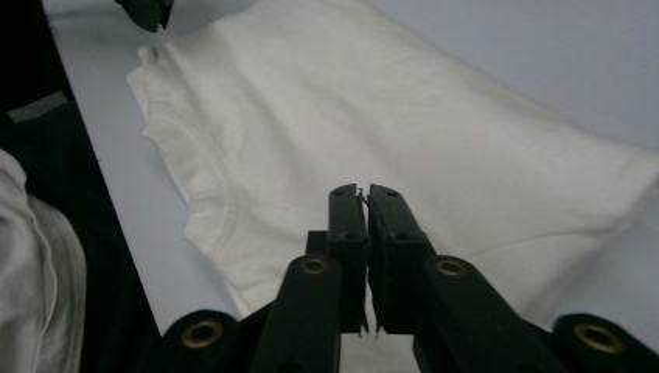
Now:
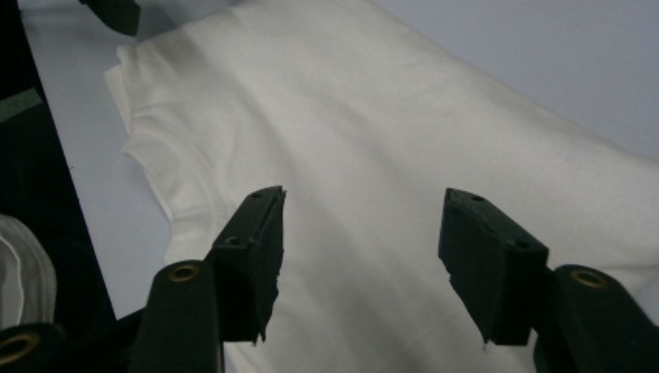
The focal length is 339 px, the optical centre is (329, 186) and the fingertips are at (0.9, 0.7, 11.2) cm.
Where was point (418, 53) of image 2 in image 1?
[410, 49]
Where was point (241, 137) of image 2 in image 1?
[250, 129]
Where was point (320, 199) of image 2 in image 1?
[320, 181]
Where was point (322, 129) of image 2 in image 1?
[321, 120]
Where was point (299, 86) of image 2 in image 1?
[301, 81]
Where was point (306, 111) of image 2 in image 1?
[308, 104]
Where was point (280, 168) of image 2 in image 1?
[284, 155]
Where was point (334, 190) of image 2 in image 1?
[332, 173]
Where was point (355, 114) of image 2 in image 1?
[350, 105]
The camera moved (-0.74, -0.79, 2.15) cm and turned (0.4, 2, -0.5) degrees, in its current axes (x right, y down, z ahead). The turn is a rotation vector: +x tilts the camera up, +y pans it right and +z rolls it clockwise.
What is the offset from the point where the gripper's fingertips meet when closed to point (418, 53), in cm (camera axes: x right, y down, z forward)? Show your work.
In image 1: (410, 49)
Lens distortion: small
Corrected for the turn = (410, 49) rotated by (-0.4, -2, 0.5) degrees = (399, 53)
Shift in x = 399 - 418 = -19 px
Pixels from centre = 399 - 329 = 70 px
Depth = (focal length * move right - pixels from centre * move ahead) / shift = (339 * (-0.74) - 70 * 2.15) / (-19) = (-250.86 - 150.5) / (-19) = -401.36 / (-19) = 21.1 cm
Right of the camera = (x - centre x) * depth / focal length = (418 - 329) * 21.1 / 339 = 5.5 cm
Down from the camera = (y - centre y) * depth / focal length = (53 - 186) * 21.1 / 339 = -8.3 cm
Offset = (right, down, depth) - fingertips = (5.5, -8.3, 21.1) - (0.9, 0.7, 11.2) = (4.6, -9.0, 9.9) cm
If I closed now, would that point be between the fingertips? no
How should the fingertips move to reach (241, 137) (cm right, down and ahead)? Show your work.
In image 1: (250, 129)
Lens distortion: small
Corrected for the turn = (250, 129) rotated by (-0.4, -2, 0.5) degrees = (238, 130)
Shift in y = 130 - 137 = -7 px, too small to triangulate
Depth by eye: about 18.7 cm
Right of the camera = (x - centre x) * depth / focal length = (241 - 329) * 18.7 / 339 = -4.9 cm
Down from the camera = (y - centre y) * depth / focal length = (137 - 186) * 18.7 / 339 = -2.7 cm
Offset = (right, down, depth) - fingertips = (-4.9, -2.7, 18.7) - (0.9, 0.7, 11.2) = (-5.8, -3.4, 7.5) cm
If I closed now, would that point be between the fingertips? no
